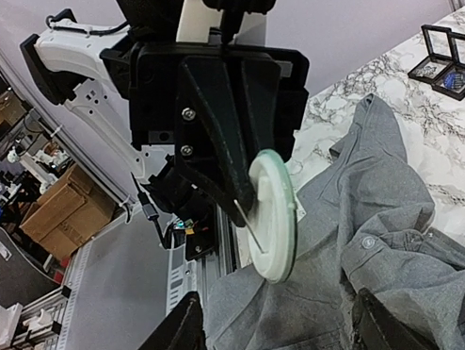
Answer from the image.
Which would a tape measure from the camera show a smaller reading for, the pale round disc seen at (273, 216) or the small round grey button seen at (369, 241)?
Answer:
The pale round disc.
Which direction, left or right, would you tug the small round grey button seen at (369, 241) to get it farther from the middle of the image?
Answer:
Right.
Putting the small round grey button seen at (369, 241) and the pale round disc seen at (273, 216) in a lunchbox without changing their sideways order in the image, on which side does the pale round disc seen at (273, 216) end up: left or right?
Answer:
Left.
